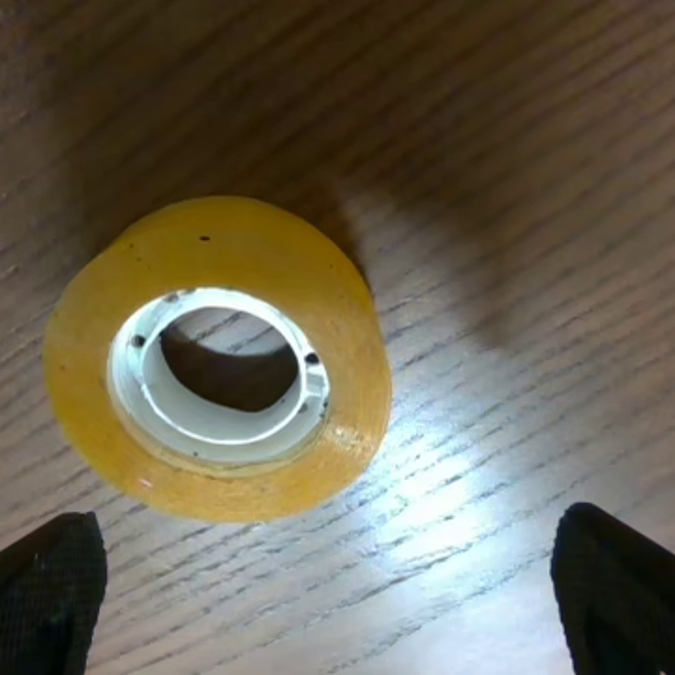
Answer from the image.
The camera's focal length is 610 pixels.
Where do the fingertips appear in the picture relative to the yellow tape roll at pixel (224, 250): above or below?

below

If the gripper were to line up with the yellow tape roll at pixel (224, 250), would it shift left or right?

left

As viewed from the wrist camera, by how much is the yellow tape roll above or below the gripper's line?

4.6 centimetres up

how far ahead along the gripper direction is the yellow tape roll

1.3 centimetres

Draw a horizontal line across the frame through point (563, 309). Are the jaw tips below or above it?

below

